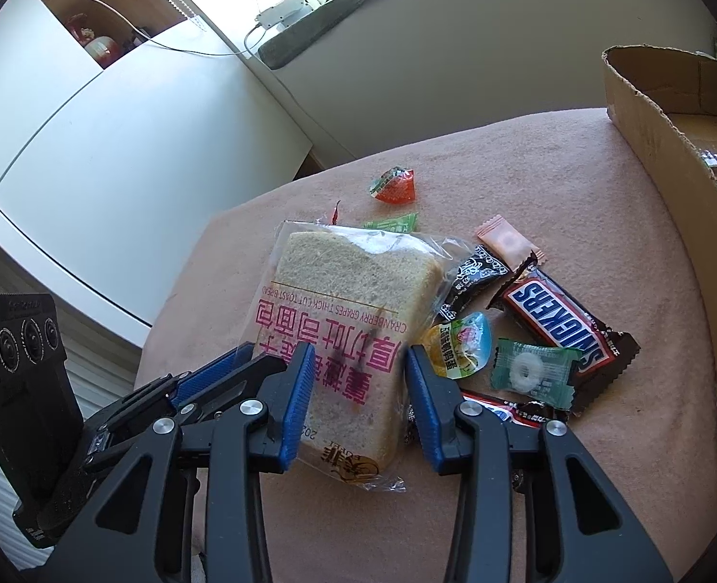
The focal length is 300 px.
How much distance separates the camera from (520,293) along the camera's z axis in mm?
126

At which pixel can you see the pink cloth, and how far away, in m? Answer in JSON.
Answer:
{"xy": [569, 203], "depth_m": 0.146}

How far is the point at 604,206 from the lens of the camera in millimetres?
130

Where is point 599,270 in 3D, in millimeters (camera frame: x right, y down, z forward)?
(129, -9, 119)

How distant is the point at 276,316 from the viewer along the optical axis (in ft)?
0.446

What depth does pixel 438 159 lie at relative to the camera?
23.4 centimetres

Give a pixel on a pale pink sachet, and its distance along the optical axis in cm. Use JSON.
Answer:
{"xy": [505, 244], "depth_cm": 15.8}

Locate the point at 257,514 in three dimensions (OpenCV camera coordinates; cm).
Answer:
(-2.0, 4.7, 4.6)

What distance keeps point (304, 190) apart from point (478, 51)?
18.73 inches

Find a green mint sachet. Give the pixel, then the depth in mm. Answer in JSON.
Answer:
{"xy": [531, 371], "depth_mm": 110}

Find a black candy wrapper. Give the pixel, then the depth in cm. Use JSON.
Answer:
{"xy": [473, 281], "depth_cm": 15.5}

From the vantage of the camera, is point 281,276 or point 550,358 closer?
point 550,358

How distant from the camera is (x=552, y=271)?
137 millimetres

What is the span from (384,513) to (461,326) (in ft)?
0.342

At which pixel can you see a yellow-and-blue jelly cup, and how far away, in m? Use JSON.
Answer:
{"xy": [459, 347], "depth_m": 0.131}

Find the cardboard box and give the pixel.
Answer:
[667, 131]

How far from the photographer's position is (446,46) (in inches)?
16.61

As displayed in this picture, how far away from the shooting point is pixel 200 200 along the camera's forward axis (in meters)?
0.496

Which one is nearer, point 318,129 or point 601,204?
point 601,204

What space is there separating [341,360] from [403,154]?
8.79 inches

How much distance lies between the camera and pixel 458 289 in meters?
0.157

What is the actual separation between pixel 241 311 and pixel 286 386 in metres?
0.208
